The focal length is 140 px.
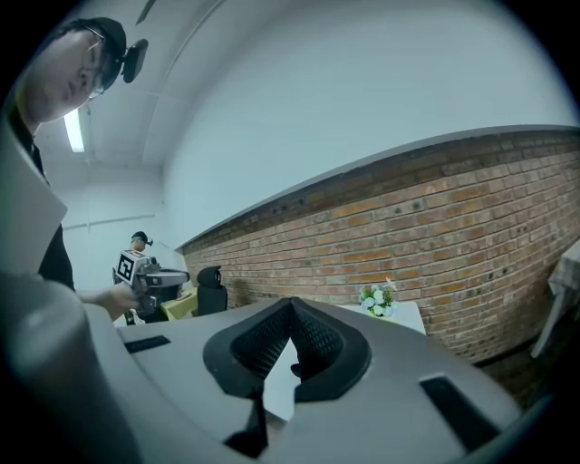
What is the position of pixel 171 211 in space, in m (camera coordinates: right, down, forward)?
(-1.903, -0.315, 1.755)

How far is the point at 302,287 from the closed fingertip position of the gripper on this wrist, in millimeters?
786

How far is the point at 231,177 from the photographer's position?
82.6cm

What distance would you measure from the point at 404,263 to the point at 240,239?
3.607 ft

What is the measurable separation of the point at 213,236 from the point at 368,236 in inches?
55.09

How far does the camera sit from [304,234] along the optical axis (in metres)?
0.773

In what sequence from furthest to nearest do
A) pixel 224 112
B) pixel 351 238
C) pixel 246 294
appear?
pixel 246 294 → pixel 224 112 → pixel 351 238

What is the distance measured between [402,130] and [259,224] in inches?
36.19

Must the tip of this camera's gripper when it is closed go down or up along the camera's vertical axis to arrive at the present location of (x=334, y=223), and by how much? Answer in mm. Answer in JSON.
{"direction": "up", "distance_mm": 93}

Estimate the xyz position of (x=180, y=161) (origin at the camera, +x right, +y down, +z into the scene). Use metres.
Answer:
(-1.422, -0.897, 1.361)

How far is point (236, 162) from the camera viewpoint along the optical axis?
2.575 ft

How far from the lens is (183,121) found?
51.05 inches

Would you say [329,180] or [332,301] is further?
[332,301]

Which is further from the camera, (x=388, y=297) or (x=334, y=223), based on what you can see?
(x=334, y=223)

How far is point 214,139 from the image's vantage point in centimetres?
89.8

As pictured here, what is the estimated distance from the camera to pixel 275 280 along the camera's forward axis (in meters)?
0.937

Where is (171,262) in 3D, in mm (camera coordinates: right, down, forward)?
(-2150, 558, 1963)

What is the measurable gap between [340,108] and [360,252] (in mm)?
651

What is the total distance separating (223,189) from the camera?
892mm

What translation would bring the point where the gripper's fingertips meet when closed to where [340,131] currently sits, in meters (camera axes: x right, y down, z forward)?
(0.201, -0.448, 0.348)

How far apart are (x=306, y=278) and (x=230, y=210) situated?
665mm

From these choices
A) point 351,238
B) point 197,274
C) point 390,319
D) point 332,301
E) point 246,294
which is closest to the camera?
point 390,319

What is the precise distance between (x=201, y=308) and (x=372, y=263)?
1326 mm

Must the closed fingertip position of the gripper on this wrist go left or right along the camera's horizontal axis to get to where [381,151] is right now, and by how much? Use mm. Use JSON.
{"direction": "right", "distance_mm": 330}

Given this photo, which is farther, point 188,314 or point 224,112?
point 188,314

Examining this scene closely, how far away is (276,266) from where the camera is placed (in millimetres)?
914

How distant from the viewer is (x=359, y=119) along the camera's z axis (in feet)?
1.331
